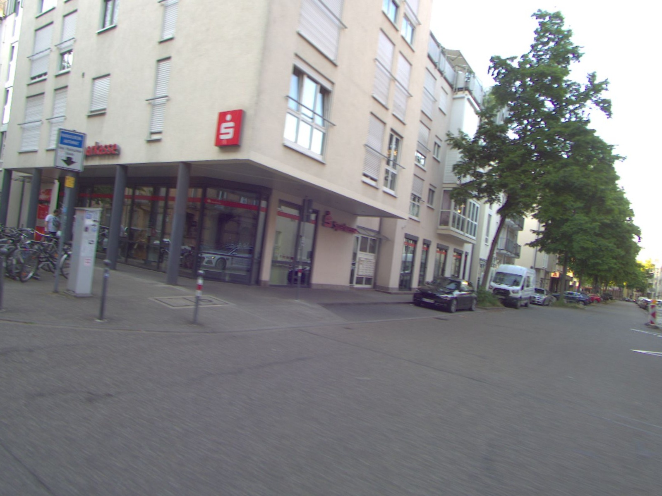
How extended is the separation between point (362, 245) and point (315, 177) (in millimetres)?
9999

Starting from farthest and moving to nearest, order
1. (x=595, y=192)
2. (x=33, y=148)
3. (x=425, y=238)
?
(x=425, y=238)
(x=595, y=192)
(x=33, y=148)

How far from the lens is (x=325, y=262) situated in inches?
653

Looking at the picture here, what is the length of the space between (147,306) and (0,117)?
89.2ft

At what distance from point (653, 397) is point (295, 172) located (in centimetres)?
854

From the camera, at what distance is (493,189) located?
2273cm

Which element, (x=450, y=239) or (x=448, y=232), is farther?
(x=450, y=239)

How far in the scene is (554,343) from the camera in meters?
11.3

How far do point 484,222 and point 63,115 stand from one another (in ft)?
92.2

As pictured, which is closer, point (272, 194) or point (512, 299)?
point (272, 194)

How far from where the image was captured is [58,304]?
23.6 ft

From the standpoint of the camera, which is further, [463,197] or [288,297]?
[463,197]

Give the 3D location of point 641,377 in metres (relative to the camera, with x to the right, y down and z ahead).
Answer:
(6.02, 2.42, 7.94)

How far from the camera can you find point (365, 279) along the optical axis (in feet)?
69.6

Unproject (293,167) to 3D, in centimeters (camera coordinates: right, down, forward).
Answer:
(-97, -203, 1070)

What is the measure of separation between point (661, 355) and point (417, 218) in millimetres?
12964

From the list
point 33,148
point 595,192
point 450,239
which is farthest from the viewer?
point 450,239

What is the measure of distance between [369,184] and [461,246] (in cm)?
1783

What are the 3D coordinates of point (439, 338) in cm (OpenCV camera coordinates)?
(251, 202, 940)

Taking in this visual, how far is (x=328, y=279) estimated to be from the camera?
55.4ft

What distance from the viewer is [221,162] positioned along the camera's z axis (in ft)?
34.2

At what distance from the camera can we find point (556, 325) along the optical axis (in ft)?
55.7

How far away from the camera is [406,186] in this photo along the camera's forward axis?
16619 mm
